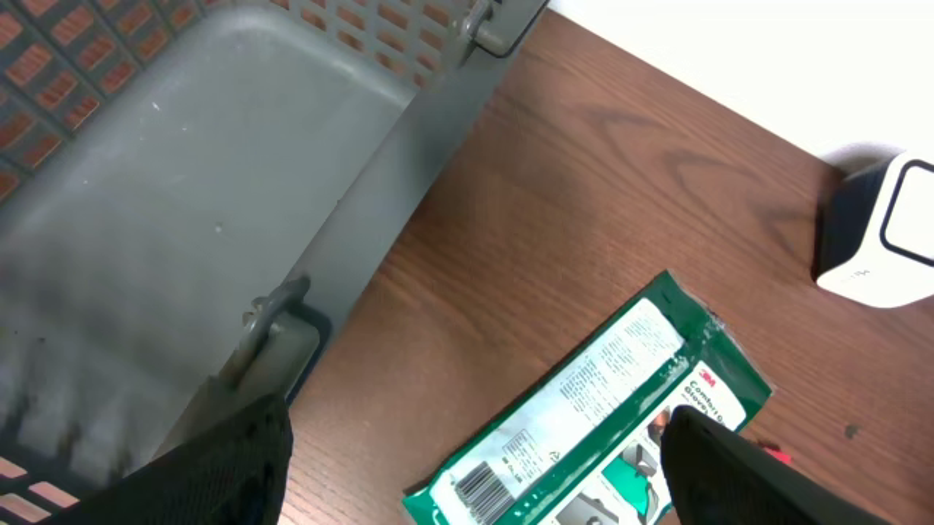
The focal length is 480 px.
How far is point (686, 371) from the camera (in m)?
0.393
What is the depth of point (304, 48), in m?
0.409
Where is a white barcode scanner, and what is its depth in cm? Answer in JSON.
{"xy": [877, 235], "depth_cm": 41.0}
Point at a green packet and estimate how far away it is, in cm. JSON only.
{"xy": [559, 465], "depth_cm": 35.7}
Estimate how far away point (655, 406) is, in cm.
37.8
